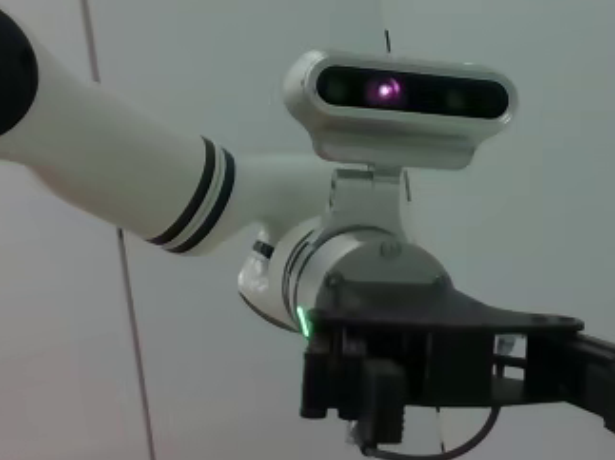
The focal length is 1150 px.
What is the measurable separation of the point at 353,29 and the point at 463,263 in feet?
1.126

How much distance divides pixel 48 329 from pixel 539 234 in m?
0.675

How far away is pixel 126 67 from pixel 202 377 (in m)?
0.433

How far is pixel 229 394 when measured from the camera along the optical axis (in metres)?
1.620

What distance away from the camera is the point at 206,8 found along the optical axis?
1.541 meters

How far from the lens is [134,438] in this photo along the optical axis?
163.3 cm

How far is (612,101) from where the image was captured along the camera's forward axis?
141.3 centimetres

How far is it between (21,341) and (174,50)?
1.459 feet

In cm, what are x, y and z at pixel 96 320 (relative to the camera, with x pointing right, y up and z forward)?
(-28.3, -12.1, 161.7)

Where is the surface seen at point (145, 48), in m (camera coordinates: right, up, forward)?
(-0.214, 0.242, 1.556)

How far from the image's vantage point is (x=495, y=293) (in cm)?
149.8

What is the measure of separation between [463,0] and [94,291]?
2.079ft

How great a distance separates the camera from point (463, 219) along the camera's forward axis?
4.883ft

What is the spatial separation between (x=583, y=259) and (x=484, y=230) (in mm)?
133

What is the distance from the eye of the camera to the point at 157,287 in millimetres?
1607

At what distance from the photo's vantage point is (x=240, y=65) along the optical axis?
1.546 meters

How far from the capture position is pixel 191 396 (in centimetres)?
162.3

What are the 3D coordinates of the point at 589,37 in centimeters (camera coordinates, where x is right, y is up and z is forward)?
(35.2, 24.2, 140.8)
